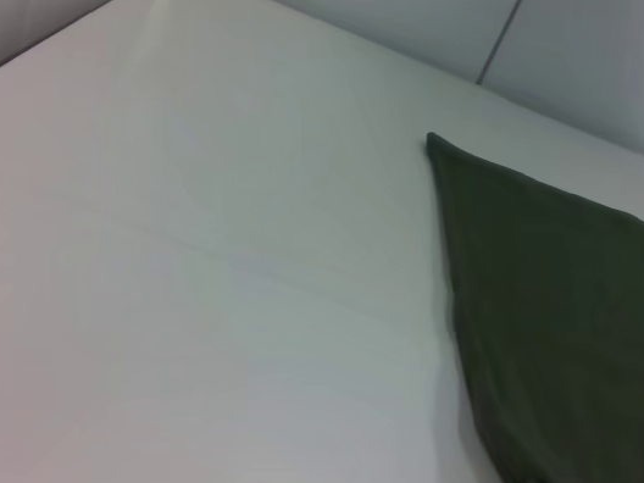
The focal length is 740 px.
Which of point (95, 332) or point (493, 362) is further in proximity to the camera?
point (493, 362)

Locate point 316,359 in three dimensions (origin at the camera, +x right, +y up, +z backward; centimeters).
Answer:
(-0.2, -5.0, -31.7)

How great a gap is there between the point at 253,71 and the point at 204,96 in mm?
101

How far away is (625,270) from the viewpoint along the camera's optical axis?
0.544m

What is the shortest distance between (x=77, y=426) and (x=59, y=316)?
2.17 inches

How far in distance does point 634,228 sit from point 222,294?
432 millimetres

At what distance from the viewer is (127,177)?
390mm

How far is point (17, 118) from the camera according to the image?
15.67 inches

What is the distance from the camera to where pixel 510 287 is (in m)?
0.448

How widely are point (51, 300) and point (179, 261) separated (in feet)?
0.223

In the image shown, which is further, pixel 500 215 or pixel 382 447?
pixel 500 215

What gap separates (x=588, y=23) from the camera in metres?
0.854

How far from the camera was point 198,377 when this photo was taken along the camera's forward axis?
0.280m

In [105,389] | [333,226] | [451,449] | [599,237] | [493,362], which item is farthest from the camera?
[599,237]

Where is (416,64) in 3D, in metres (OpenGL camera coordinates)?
(0.110, 0.206, -0.865)

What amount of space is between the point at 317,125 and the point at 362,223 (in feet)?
0.482

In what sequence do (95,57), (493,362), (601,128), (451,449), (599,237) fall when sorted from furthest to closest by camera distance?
(601,128) > (599,237) > (95,57) > (493,362) > (451,449)

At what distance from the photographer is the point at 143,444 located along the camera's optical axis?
243 mm

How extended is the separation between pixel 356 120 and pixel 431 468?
381 millimetres

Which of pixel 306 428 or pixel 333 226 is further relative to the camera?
pixel 333 226

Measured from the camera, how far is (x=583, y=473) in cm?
31.8

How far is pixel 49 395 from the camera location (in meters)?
0.247

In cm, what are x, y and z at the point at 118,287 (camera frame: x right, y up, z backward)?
(-8.4, -1.9, -30.8)
